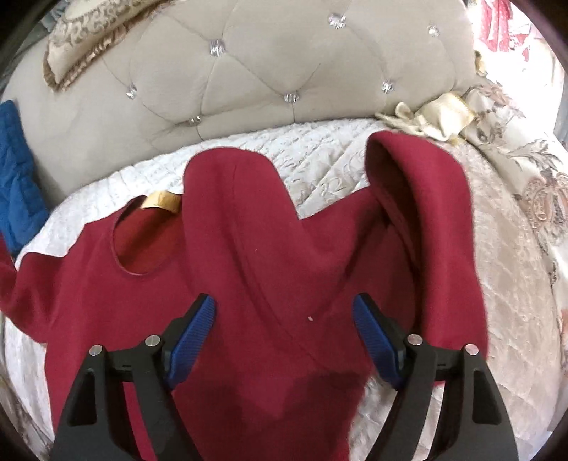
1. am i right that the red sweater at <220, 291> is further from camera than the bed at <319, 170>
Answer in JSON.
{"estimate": false}
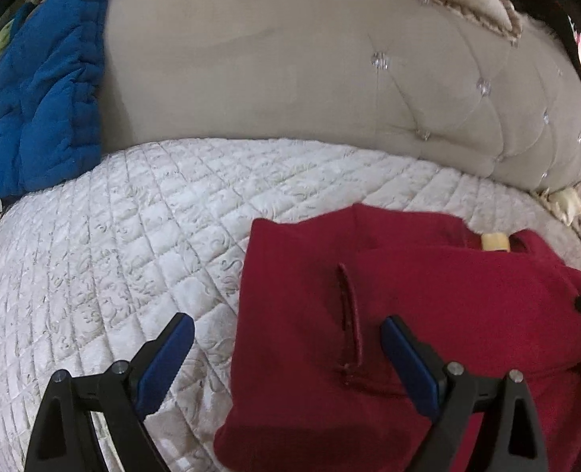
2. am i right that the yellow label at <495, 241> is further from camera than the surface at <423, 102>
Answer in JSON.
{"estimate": false}
